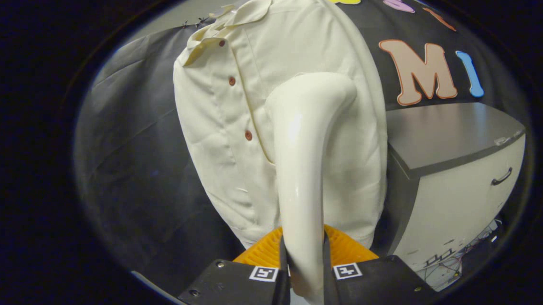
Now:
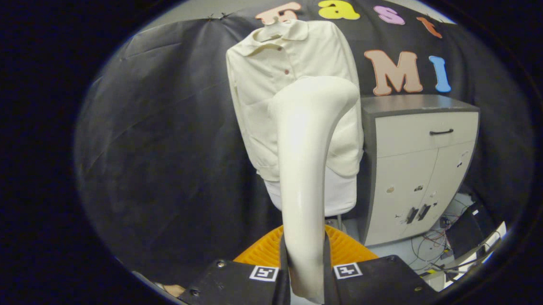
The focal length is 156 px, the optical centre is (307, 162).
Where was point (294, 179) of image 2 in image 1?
moved
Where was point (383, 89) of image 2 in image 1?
[411, 96]
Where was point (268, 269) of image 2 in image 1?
on the gripper
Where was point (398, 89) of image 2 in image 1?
[430, 95]
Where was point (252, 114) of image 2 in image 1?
[200, 158]
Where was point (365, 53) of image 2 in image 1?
[380, 44]
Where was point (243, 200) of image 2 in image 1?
[227, 246]
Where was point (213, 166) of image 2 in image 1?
[185, 212]
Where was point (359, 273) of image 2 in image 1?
on the gripper
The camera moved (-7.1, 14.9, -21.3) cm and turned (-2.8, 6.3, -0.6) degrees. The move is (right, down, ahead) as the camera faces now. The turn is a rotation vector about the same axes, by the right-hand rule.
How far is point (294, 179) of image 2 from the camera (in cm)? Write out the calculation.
In image 1: it moved, so can't triangulate
Depth by eye ~ 11.3 cm
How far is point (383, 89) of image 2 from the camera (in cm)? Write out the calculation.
In image 1: (411, 96)
Lens distortion: too large to triangulate
Depth by eye ~ 68.4 cm
